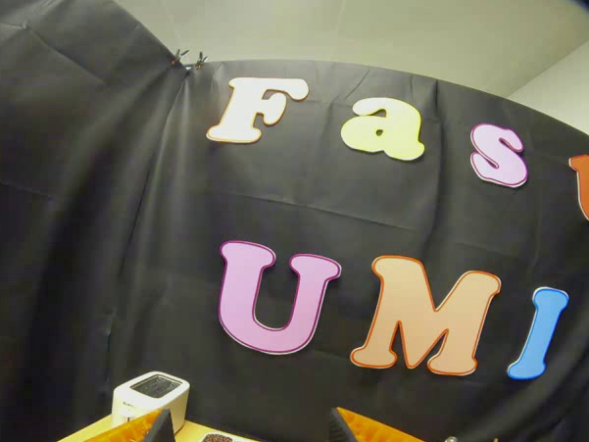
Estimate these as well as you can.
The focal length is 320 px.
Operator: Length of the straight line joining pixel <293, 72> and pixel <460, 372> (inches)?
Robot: Best guess: 42.9 inches.
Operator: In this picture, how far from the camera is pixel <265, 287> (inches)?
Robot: Looks like 29.0 inches.
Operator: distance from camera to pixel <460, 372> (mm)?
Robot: Close to 614 millimeters.
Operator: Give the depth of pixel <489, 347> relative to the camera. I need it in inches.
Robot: Depth: 24.4 inches.
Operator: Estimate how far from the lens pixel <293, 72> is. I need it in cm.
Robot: Depth: 92.8 centimeters.
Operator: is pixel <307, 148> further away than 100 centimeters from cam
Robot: nope
